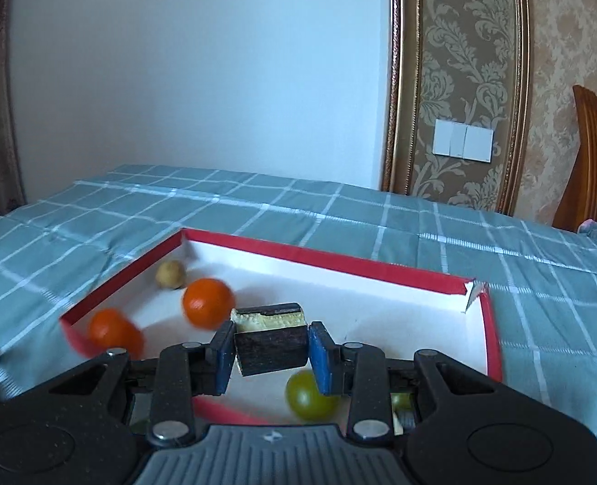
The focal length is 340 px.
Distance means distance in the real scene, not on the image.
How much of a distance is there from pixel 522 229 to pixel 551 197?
22.48 inches

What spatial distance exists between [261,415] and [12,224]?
546 millimetres

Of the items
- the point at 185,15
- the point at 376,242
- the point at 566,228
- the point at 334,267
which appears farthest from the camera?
the point at 566,228

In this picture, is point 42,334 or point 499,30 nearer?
point 42,334

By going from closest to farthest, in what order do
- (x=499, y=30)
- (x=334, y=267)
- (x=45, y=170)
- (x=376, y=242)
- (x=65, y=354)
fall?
(x=65, y=354) → (x=334, y=267) → (x=376, y=242) → (x=499, y=30) → (x=45, y=170)

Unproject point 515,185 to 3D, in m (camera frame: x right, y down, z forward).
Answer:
(0.624, -0.162, 0.823)

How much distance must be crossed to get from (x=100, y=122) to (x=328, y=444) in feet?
3.613

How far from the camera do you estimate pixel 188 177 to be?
0.672 m

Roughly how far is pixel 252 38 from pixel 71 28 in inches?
23.76

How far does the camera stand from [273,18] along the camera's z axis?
75.0 centimetres

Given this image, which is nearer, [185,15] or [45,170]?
[185,15]

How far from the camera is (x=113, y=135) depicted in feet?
2.934

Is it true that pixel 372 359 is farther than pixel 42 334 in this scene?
No

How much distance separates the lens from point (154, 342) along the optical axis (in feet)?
0.825

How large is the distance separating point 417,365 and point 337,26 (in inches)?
35.25

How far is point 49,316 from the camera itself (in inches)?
10.28

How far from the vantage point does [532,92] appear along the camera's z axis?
0.748m

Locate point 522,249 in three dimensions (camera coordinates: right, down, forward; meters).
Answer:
(0.345, 0.009, 0.443)

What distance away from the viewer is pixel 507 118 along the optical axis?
75.0 centimetres

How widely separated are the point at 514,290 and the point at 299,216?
12.46 inches

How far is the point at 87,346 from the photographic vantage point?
20.5cm

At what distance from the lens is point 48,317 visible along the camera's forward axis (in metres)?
0.259

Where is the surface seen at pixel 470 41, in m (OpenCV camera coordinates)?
(0.442, -0.502, 0.672)
